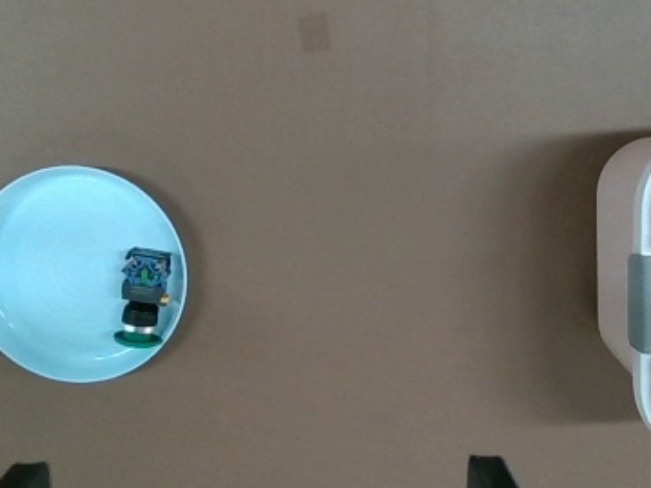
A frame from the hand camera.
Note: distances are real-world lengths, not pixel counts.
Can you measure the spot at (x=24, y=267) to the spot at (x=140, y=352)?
Roughly 0.124 m
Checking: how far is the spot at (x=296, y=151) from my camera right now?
Roughly 0.584 m
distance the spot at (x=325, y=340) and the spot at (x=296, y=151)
Roughly 0.165 m
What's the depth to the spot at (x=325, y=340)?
Roughly 0.617 m
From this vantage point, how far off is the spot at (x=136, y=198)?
Roughly 0.585 m
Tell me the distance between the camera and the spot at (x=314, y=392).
Roughly 0.626 m
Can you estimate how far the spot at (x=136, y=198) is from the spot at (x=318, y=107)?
Roughly 0.169 m
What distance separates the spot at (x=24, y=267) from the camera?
Roughly 0.595 m
